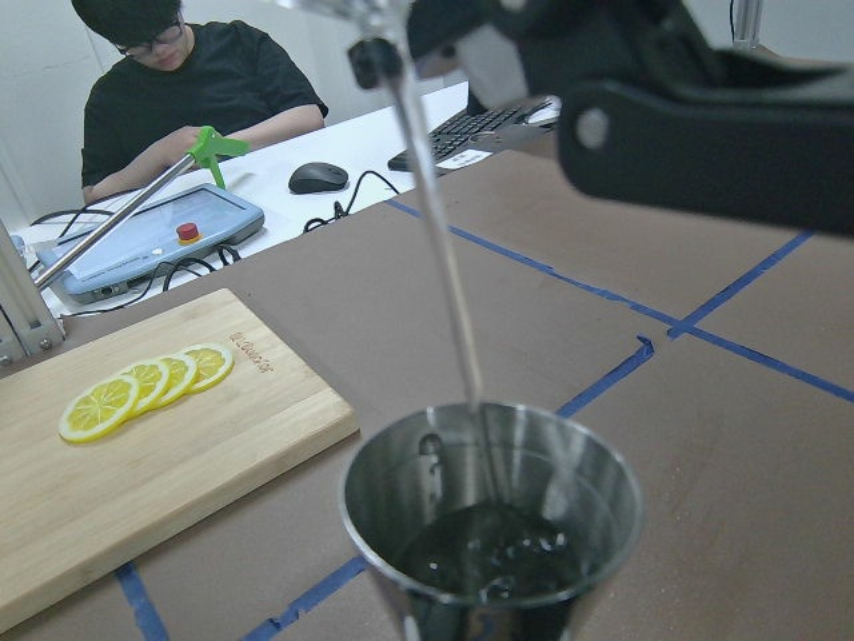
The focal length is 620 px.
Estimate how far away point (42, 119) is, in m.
2.095
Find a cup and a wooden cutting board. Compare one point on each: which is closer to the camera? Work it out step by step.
Cup: pixel (429, 528), depth ≈ 19.8 cm
Wooden cutting board: pixel (84, 508), depth ≈ 36.6 cm
Compare the depths: 19.8 < 36.6
Closer: cup
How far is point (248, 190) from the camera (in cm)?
114.0
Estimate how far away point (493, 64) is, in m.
0.109
